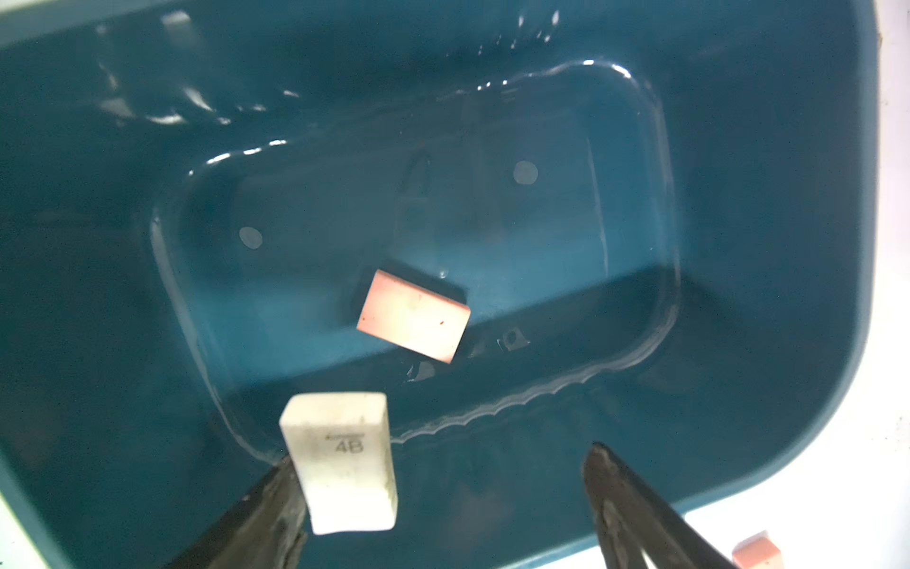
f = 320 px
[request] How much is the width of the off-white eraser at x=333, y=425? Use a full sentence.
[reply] The estimated width of the off-white eraser at x=333, y=425 is 2.3 cm.
